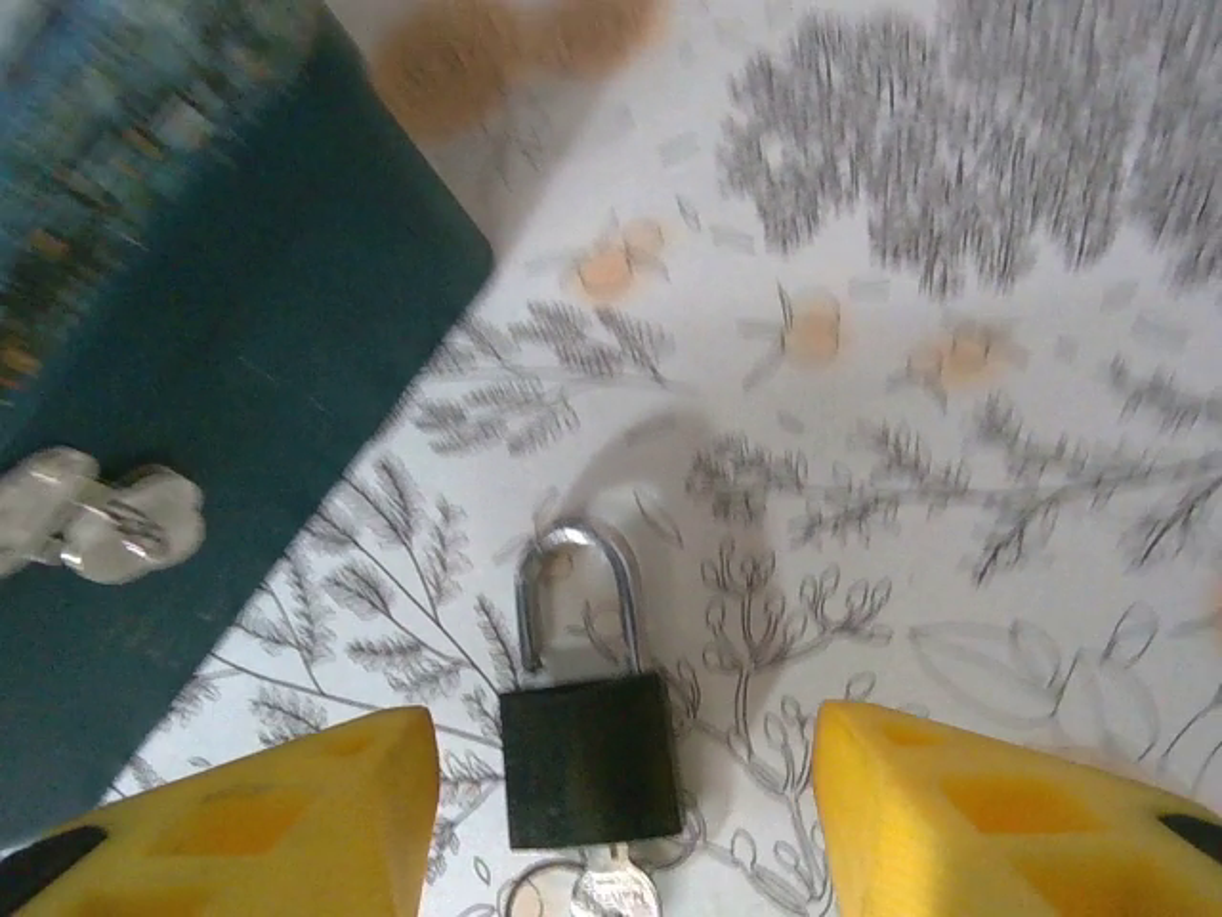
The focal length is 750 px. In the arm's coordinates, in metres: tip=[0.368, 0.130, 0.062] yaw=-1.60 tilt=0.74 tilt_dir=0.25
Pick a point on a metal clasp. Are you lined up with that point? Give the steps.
Metal clasp: at (105, 520)
Where the gripper would land, going straight down: (685, 717)
Gap right in the image ~ -0.085 m
Gap up in the image ~ 0.034 m
Image right, in the arm's axes = (cos(yaw), sin(yaw)) = (cos(-1.60), sin(-1.60)) = (-0.029, -1.000)
Image up, in the arm's axes = (-sin(yaw), cos(yaw)) = (1.000, -0.029)
Move = gap right * image right + gap up * image up = -0.085 * (-0.029, -1.000) + 0.034 * (1.000, -0.029) = (0.036, 0.084) m
Target = tip + move = (0.368, 0.130) + (0.036, 0.084) = (0.404, 0.214) m
Distance to move = sqrt(0.036**2 + 0.084**2) = 0.091 m
Lined up (within 0.02 m)? 0.091 >= 0.02, so no
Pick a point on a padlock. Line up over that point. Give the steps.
Padlock: at (589, 761)
Where the gripper would land, going straight down: (685, 717)
Gap right in the image ~ -0.016 m
Gap up in the image ~ -0.006 m
Image right, in the arm's axes = (cos(yaw), sin(yaw)) = (cos(-1.60), sin(-1.60)) = (-0.029, -1.000)
Image up, in the arm's axes = (-sin(yaw), cos(yaw)) = (1.000, -0.029)
Move = gap right * image right + gap up * image up = -0.016 * (-0.029, -1.000) + (-0.006) * (1.000, -0.029) = (-0.006, 0.016) m
Target = tip + move = (0.368, 0.130) + (-0.006, 0.016) = (0.362, 0.146) m
Distance to move = sqrt((-0.006)**2 + 0.016**2) = 0.017 m
Lined up before the move (within 0.02 m)? 0.017 < 0.02, so yes
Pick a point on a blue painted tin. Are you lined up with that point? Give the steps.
Blue painted tin: at (210, 383)
Where the gripper would land, going straight down: (685, 717)
Gap right in the image ~ -0.071 m
Gap up in the image ~ 0.056 m
Image right, in the arm's axes = (cos(yaw), sin(yaw)) = (cos(-1.60), sin(-1.60)) = (-0.029, -1.000)
Image up, in the arm's axes = (-sin(yaw), cos(yaw)) = (1.000, -0.029)
Move = gap right * image right + gap up * image up = -0.071 * (-0.029, -1.000) + 0.056 * (1.000, -0.029) = (0.058, 0.069) m
Target = tip + move = (0.368, 0.130) + (0.058, 0.069) = (0.426, 0.199) m
Distance to move = sqrt(0.058**2 + 0.069**2) = 0.090 m
Lined up (within 0.02 m)? 0.090 >= 0.02, so no
